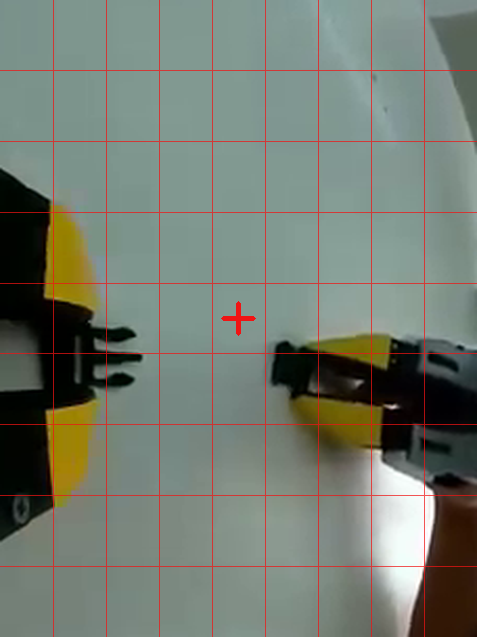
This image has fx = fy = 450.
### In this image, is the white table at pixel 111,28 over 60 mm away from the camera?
yes

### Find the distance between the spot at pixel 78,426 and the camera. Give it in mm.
Seen from the camera, the spot at pixel 78,426 lies at a depth of 98 mm.

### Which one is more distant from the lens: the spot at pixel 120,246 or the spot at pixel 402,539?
Given the spot at pixel 120,246 and the spot at pixel 402,539, the farther one from the lens is the spot at pixel 402,539.

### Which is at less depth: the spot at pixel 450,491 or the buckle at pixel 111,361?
Checking the spot at pixel 450,491 against the buckle at pixel 111,361, the one with less depth is the buckle at pixel 111,361.

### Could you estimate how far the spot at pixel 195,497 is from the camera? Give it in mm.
From the lens, the spot at pixel 195,497 is about 168 mm away.

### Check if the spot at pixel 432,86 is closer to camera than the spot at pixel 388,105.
no

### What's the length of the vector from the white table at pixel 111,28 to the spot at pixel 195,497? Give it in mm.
The Euclidean distance from the white table at pixel 111,28 to the spot at pixel 195,497 measures 188 mm.

